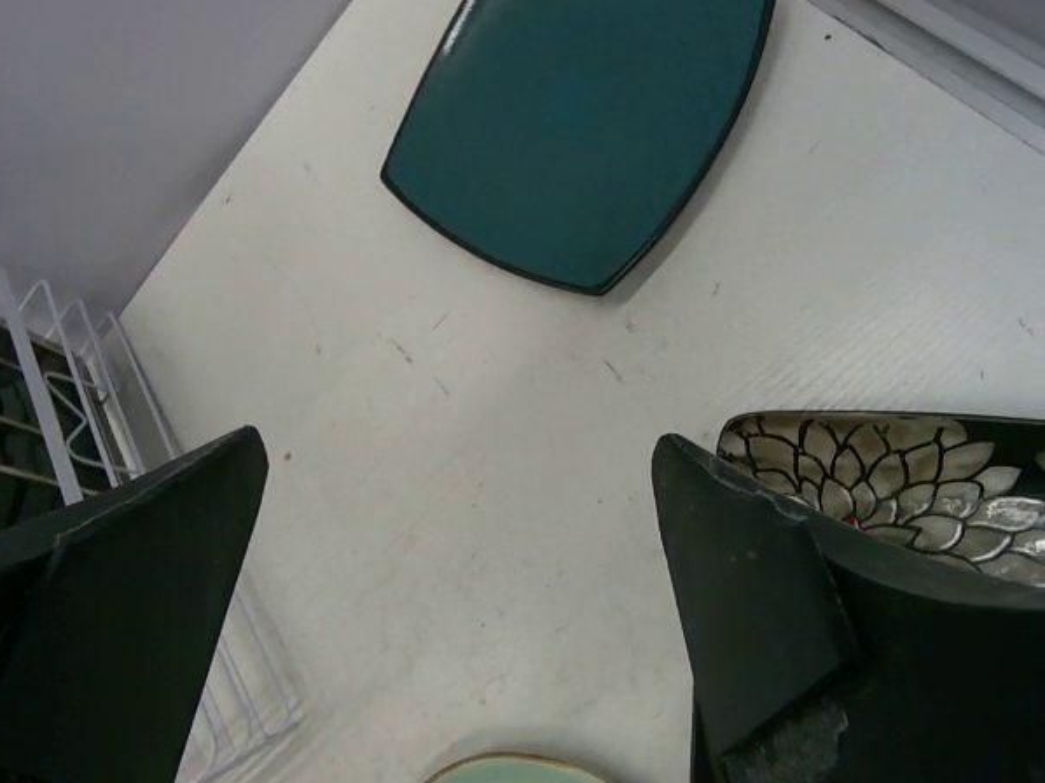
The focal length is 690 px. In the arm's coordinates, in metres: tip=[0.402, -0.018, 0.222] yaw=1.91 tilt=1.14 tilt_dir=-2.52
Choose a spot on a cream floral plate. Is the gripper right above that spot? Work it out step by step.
Cream floral plate: at (946, 486)
Spot straight below the gripper: (701, 476)
Error right in the image ≈ 0.097 m
Error up in the image ≈ -0.005 m
Image right, in the arm's axes = (cos(yaw), sin(yaw)) = (cos(1.91), sin(1.91)) = (-0.333, 0.943)
Image up, in the arm's axes = (-sin(yaw), cos(yaw)) = (-0.943, -0.333)
Move = error right · image right + error up · image up = 0.097 · (-0.333, 0.943) + (-0.005) · (-0.943, -0.333) = (-0.028, 0.093) m
Goal = tip + move = (0.402, -0.018) + (-0.028, 0.093) = (0.374, 0.075) m
Distance to move = √((-0.028)² + 0.093²) = 0.097 m
Lined up (within 0.02 m)? 0.097 ≥ 0.02, so no
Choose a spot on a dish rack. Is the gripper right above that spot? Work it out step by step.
Dish rack: at (247, 708)
Spot straight below the gripper: (701, 476)
Error right in the image ≈ -0.299 m
Error up in the image ≈ -0.147 m
Image right, in the arm's axes = (cos(yaw), sin(yaw)) = (cos(1.91), sin(1.91)) = (-0.333, 0.943)
Image up, in the arm's axes = (-sin(yaw), cos(yaw)) = (-0.943, -0.333)
Move = error right · image right + error up · image up = -0.299 · (-0.333, 0.943) + (-0.147) · (-0.943, -0.333) = (0.238, -0.233) m
Goal = tip + move = (0.402, -0.018) + (0.238, -0.233) = (0.640, -0.251) m
Distance to move = √(0.238² + (-0.233)²) = 0.333 m
Lined up (within 0.02 m)? 0.333 ≥ 0.02, so no
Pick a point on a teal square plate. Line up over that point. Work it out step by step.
Teal square plate: at (581, 97)
Spot straight below the gripper: (701, 476)
Error right in the image ≈ -0.047 m
Error up in the image ≈ 0.199 m
Image right, in the arm's axes = (cos(yaw), sin(yaw)) = (cos(1.91), sin(1.91)) = (-0.333, 0.943)
Image up, in the arm's axes = (-sin(yaw), cos(yaw)) = (-0.943, -0.333)
Move = error right · image right + error up · image up = -0.047 · (-0.333, 0.943) + 0.199 · (-0.943, -0.333) = (-0.172, -0.111) m
Goal = tip + move = (0.402, -0.018) + (-0.172, -0.111) = (0.230, -0.129) m
Distance to move = √((-0.172)² + (-0.111)²) = 0.205 m
Lined up to begin with (within 0.02 m)? 0.205 ≥ 0.02, so no
